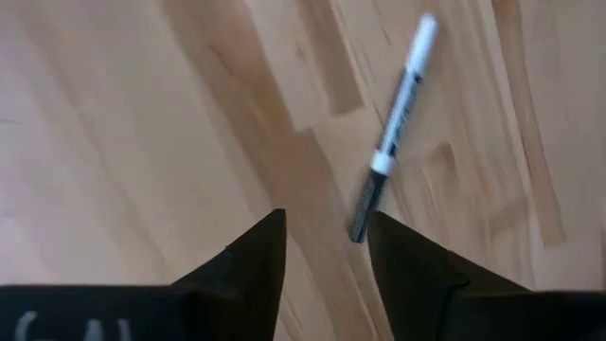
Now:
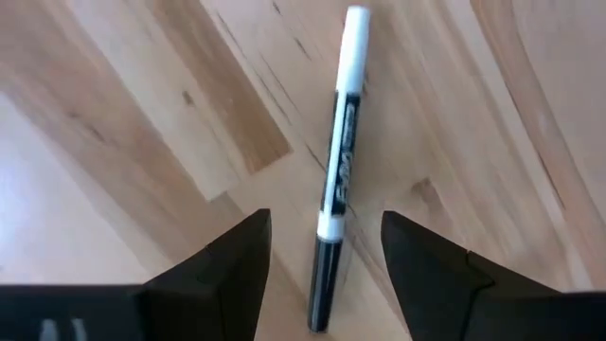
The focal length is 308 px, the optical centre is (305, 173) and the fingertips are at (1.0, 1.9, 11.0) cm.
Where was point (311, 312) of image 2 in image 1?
[353, 228]
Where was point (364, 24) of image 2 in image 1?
[431, 30]
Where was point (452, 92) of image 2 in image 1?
[476, 87]
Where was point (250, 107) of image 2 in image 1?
[342, 68]
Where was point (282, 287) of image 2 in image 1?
[335, 208]
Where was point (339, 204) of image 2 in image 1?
[393, 146]
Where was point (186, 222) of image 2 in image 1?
[277, 146]
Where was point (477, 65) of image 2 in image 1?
[494, 68]
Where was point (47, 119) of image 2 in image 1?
[195, 50]
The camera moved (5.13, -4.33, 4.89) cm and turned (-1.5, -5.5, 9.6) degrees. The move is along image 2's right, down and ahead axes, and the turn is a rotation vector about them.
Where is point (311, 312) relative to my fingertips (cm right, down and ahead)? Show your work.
In image 1: (353, 228)
Lens distortion: small
Corrected for the turn = (353, 228) rotated by (1.5, 5.5, -9.6) degrees = (392, 209)
Shift in y = 209 − 312 = -103 px
Pixels from centre = 209 − 173 = 36 px
Depth = (focal length × move down − pixels from centre × move ahead) / shift = (308 × (-4.33) − 36 × 4.89) / (-103) = (-1333.64 − 176.04) / (-103) = -1509.68 / (-103) = 14.7 cm
Right of the camera = (x − centre x) × depth / focal length = (311 − 305) × 14.7 / 308 = 0.3 cm
Down from the camera = (y − centre y) × depth / focal length = (312 − 173) × 14.7 / 308 = 6.6 cm
From the fingertips = (right, down, depth) − fingertips = (0.3, 6.6, 14.7) − (1.0, 1.9, 11.0) = (-0.7, 4.7, 3.7) cm
Between the fingers? no
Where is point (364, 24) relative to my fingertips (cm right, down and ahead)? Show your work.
In image 1: (431, 30)
Lens distortion: small
Corrected for the turn = (431, 30) rotated by (1.5, 5.5, -9.6) degrees = (441, -9)
Shift in x = 441 − 364 = 77 px
Pixels from centre = 441 − 305 = 136 px
Depth = (focal length × move right − pixels from centre × move ahead) / shift = (308 × 5.13 − 136 × 4.89) / 77 = (1580.04 − 665.04) / 77 = 915 / 77 = 11.9 cm
Right of the camera = (x − centre x) × depth / focal length = (364 − 305) × 11.9 / 308 = 2.3 cm
Down from the camera = (y − centre y) × depth / focal length = (24 − 173) × 11.9 / 308 = -5.8 cm
From the fingertips = (right, down, depth) − fingertips = (2.3, -5.8, 11.9) − (1.0, 1.9, 11.0) = (1.3, -7.7, 0.9) cm
Between the fingers? no
